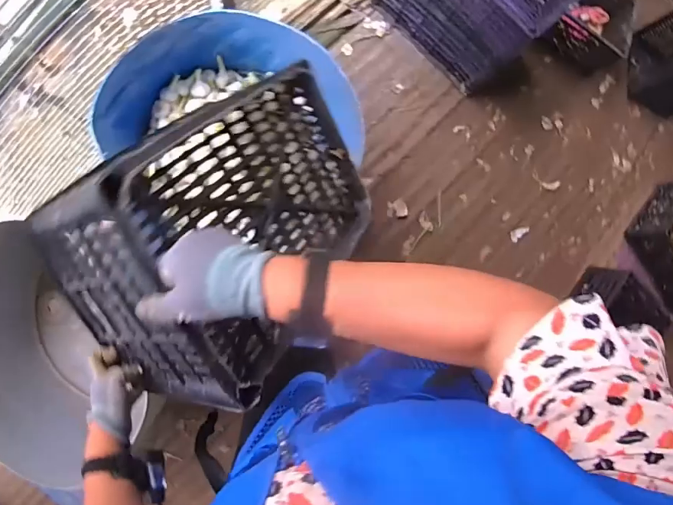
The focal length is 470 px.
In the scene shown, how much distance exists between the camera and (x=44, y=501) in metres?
1.38

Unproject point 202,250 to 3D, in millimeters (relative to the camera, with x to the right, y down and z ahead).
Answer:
(-120, -1, 410)

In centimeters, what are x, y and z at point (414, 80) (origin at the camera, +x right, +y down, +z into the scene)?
(24.3, -53.7, 138.8)

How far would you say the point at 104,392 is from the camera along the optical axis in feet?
1.67

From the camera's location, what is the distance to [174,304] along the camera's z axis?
40.9 centimetres

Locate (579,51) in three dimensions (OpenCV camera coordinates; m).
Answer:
(0.888, -0.723, 1.441)

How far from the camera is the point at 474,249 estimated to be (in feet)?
4.69

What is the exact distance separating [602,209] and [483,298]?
1.47 meters

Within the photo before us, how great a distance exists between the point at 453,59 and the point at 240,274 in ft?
3.74

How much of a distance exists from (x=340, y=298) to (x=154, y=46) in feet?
3.70

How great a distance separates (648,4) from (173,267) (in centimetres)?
232.7

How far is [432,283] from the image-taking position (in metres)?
0.36

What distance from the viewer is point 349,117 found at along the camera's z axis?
36.23 inches

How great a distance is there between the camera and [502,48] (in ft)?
3.44

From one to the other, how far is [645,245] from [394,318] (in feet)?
5.23

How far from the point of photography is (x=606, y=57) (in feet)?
4.72

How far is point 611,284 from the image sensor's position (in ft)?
4.67
